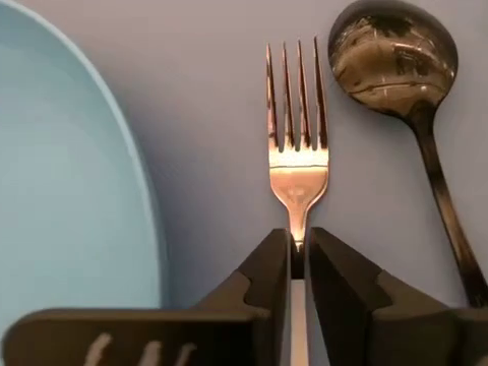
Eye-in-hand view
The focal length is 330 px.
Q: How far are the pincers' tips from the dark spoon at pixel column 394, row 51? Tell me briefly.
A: That's about 71mm.
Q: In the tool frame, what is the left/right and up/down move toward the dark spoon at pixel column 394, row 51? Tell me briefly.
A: Go 33mm to the right and 59mm up.
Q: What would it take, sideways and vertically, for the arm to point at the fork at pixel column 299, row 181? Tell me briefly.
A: Shift 2mm to the right and 17mm up.
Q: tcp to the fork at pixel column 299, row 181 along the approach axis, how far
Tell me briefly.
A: Roughly 11mm ahead of the tips.
